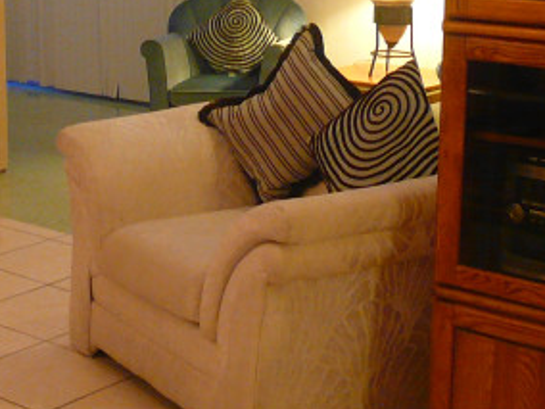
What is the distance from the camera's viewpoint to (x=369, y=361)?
352 cm

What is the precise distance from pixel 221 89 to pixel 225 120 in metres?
2.24

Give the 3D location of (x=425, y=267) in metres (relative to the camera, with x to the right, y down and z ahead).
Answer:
(0.39, 0.16, 3.56)

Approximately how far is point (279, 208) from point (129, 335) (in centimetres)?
82

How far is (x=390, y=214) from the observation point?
11.1 ft

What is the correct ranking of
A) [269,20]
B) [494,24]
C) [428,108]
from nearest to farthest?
1. [494,24]
2. [428,108]
3. [269,20]

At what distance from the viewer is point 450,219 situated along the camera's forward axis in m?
3.18

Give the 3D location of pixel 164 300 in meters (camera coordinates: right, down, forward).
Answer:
(-0.29, 0.26, 3.59)

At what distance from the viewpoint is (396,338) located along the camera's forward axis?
355 centimetres

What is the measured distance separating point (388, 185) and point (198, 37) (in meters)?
3.26

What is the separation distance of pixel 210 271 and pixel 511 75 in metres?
0.90

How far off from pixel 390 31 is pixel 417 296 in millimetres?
2718

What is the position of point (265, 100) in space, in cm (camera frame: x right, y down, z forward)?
(-2, -31, 399)

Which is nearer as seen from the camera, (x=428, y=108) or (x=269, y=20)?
(x=428, y=108)

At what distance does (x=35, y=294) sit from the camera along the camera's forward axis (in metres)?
4.63

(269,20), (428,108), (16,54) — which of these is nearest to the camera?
(428,108)

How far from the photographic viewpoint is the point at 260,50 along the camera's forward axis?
6494mm

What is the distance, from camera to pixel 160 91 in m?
6.38

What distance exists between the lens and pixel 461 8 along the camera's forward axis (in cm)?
309

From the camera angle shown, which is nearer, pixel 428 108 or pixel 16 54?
pixel 428 108

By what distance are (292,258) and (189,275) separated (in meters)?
0.37

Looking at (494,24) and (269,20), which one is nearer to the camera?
(494,24)

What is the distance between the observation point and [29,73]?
8.65 m
